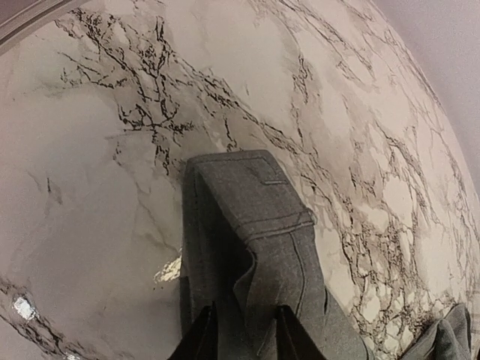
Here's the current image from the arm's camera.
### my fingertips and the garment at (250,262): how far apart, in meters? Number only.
0.02

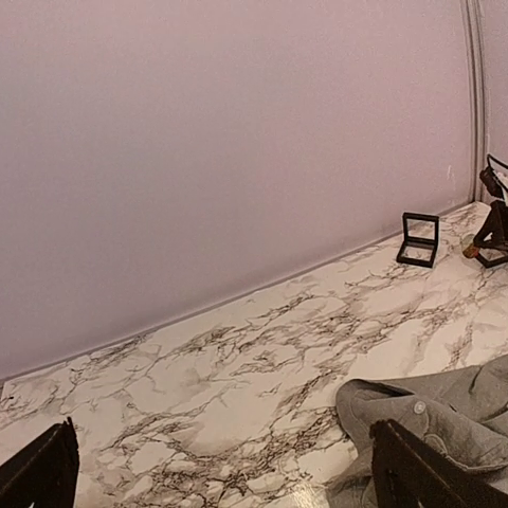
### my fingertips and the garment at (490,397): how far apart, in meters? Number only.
0.39

